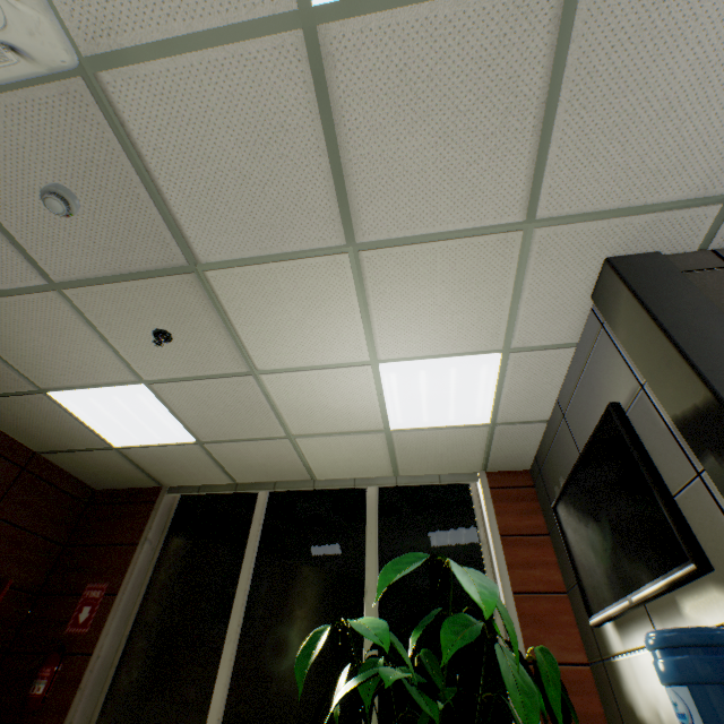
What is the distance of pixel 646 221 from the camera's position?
198cm

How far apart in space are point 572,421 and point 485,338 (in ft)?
3.30

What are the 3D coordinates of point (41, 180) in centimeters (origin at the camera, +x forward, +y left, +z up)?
(191, 169, 96)

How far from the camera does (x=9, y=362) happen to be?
9.77ft

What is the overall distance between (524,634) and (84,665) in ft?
13.6

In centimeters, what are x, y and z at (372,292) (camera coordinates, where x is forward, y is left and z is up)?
(237, -7, 46)

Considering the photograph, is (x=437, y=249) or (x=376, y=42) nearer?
(x=376, y=42)

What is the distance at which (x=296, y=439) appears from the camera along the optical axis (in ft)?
12.3

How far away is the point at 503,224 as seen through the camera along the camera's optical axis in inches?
79.8

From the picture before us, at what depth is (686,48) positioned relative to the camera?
1.46 meters

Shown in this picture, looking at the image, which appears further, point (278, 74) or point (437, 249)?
point (437, 249)

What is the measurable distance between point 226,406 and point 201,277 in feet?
4.63

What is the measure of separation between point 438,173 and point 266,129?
86cm

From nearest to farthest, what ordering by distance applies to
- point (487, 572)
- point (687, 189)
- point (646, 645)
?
point (646, 645) → point (687, 189) → point (487, 572)

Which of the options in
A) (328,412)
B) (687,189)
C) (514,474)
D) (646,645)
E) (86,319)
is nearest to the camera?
(646,645)

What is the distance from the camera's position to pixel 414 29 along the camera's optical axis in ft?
4.73

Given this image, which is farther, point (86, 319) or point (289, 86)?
point (86, 319)

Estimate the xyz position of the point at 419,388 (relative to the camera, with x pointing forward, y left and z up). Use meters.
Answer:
(3.08, -0.49, -0.23)

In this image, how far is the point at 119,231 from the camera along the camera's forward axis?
6.91 feet

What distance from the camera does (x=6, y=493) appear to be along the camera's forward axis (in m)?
3.78

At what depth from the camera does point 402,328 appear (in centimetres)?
259

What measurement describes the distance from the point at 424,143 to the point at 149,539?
16.1ft

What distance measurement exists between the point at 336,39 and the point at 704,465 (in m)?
2.34
